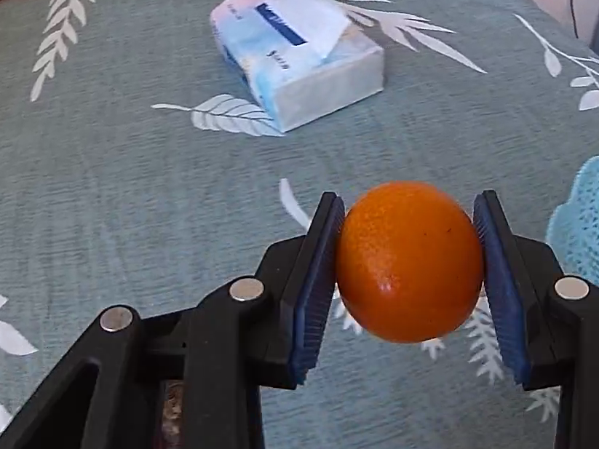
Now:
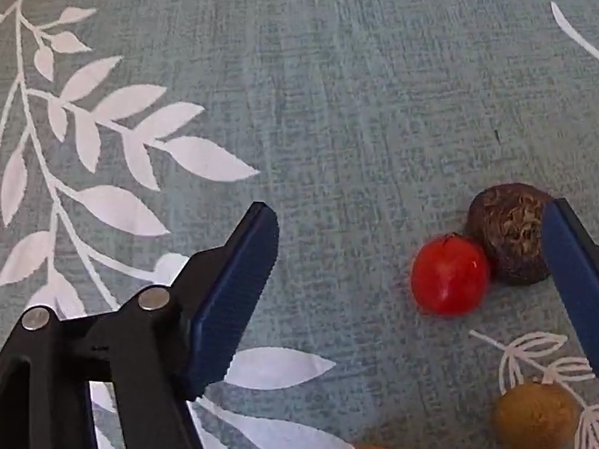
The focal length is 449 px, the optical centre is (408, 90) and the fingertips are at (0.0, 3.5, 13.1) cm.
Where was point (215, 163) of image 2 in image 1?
[13, 341]
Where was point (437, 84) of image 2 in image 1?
[156, 280]
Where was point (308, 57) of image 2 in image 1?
[69, 258]
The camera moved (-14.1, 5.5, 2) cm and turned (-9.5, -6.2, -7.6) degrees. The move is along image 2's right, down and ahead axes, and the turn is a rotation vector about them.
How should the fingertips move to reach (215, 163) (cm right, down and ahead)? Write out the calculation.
Match in image 1: (13, 341)
Lens distortion: too large to triangulate
Depth ≈ 16.7 cm
Right of the camera ≈ -7.8 cm
Down from the camera ≈ 2.9 cm
Offset = (right, down, depth) − fingertips = (-7.8, 2.9, 16.7) − (0.0, 3.5, 13.1) = (-7.8, -0.6, 3.6) cm
Between the fingers? no
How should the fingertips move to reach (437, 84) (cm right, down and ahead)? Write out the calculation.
Match in image 1: (156, 280)
Lens distortion: too large to triangulate
Depth ≈ 21.3 cm
Right of the camera = (x − centre x) × depth / focal length = (437 − 408) × 21.3 / 449 = 1.4 cm
Down from the camera = (y − centre y) × depth / focal length = (84 − 90) × 21.3 / 449 = -0.3 cm
Offset = (right, down, depth) − fingertips = (1.4, -0.3, 21.3) − (0.0, 3.5, 13.1) = (1.4, -3.8, 8.2) cm
Between the fingers? no
